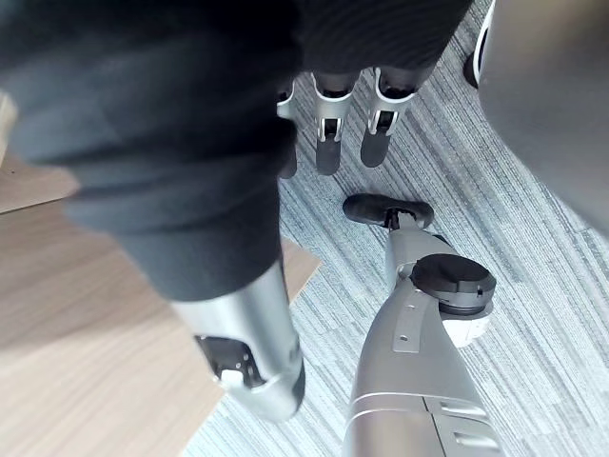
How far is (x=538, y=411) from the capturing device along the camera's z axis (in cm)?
67.8

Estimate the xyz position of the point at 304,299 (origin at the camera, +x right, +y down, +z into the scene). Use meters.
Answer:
(0.022, 0.166, 0.804)

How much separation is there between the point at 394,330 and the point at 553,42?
22.1 centimetres

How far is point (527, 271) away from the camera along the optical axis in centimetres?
57.9

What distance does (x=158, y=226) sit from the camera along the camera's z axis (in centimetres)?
4.2

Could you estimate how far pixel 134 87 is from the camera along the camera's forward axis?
0.110ft

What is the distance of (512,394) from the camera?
27.00 inches

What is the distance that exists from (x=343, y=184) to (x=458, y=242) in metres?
0.27

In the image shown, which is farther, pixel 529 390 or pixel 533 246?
pixel 529 390

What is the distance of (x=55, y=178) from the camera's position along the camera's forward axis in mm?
474

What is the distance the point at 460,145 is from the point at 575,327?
44.8 centimetres

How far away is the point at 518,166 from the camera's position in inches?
20.37

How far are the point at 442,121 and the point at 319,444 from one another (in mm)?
1073

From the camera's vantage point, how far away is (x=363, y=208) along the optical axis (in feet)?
1.98

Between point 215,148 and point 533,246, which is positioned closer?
point 215,148

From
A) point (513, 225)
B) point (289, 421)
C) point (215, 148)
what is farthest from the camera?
point (289, 421)

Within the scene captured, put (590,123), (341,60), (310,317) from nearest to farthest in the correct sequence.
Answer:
(341,60), (590,123), (310,317)

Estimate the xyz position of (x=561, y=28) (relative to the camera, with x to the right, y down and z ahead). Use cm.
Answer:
(10.2, -8.1, 10.7)

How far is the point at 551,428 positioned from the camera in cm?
68.2

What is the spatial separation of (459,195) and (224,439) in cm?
133.2

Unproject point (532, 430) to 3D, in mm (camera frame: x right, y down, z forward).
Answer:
(584, 472, 702)

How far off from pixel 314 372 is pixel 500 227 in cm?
64.9

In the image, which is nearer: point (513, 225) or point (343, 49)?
point (343, 49)
